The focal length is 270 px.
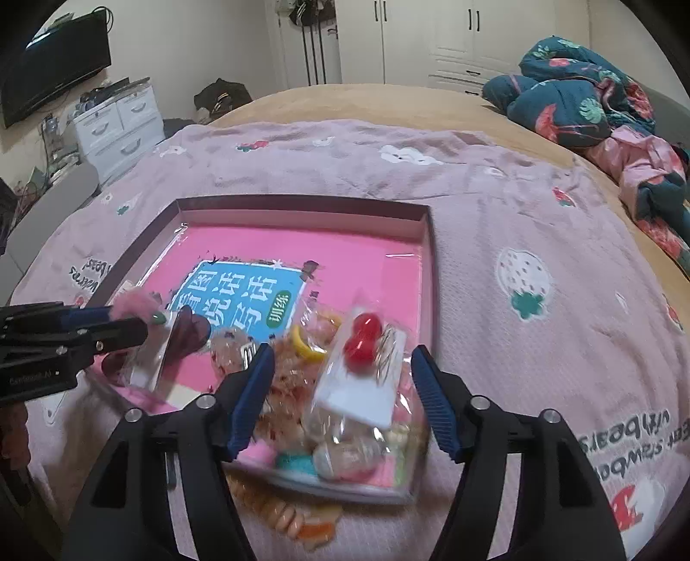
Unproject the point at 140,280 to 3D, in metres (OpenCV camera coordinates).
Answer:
(-0.229, -0.004, 0.236)

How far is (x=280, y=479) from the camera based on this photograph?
9.6 cm

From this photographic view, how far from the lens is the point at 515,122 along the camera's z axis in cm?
70.8

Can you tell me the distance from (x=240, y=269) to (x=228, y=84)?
91.27 inches

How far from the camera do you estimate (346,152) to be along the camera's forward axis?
0.370m

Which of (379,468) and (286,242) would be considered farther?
(286,242)

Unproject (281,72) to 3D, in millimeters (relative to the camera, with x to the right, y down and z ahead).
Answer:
(-741, -2558, 2387)

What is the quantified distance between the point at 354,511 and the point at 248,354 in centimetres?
11.4

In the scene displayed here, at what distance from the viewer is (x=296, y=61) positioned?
224.3cm

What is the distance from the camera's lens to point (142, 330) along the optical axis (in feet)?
0.437

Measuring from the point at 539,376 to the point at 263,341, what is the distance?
7.90 inches

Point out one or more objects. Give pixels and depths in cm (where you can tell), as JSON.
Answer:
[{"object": "purple blanket", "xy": [517, 207], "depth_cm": 26.3}, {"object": "red cherry clip", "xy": [367, 332], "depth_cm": 13.4}, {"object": "orange spiral tie", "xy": [280, 513]}]

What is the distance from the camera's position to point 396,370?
131 millimetres

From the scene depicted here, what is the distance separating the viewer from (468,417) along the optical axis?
68 millimetres

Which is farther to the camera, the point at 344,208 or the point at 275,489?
the point at 344,208

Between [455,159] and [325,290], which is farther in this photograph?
[455,159]

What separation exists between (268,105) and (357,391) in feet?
3.612

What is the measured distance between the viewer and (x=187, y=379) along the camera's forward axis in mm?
162
